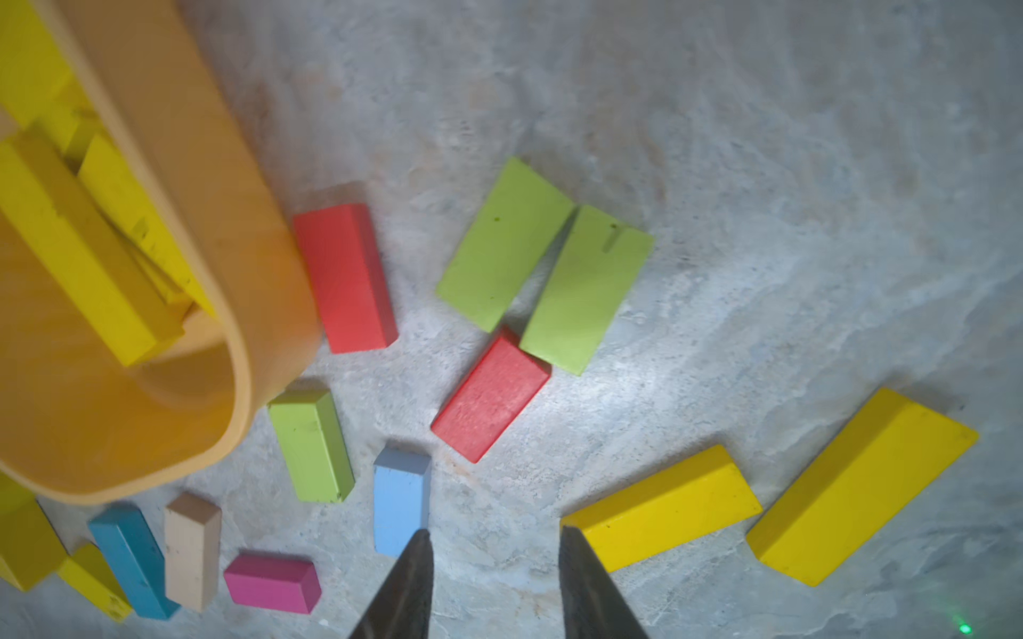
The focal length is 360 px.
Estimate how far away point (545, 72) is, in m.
0.14
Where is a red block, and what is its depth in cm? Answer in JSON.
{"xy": [335, 236], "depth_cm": 15.4}
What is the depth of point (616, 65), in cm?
13.2
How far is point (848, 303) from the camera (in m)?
0.14
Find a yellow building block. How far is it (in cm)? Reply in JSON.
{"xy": [119, 304], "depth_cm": 15.5}
